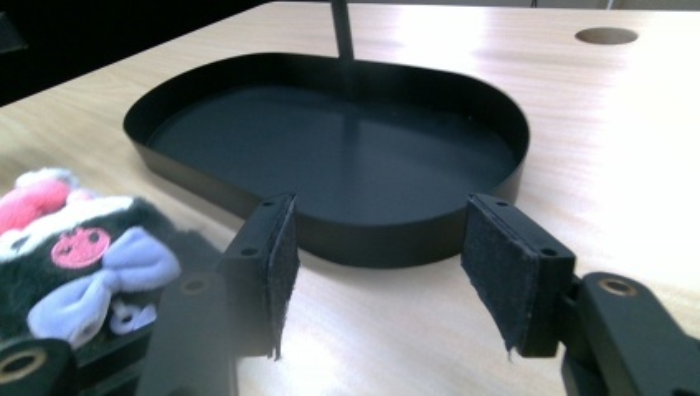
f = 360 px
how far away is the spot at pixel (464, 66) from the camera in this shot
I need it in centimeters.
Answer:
32.7 cm.
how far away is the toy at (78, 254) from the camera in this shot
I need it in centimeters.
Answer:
14.2 cm.
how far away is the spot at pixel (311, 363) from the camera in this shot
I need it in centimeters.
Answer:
13.8 cm.
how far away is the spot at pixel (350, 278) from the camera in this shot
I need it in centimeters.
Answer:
16.7 cm.
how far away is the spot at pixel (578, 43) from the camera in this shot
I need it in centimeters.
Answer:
32.9 cm.
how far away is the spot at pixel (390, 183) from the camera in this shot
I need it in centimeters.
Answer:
20.7 cm.
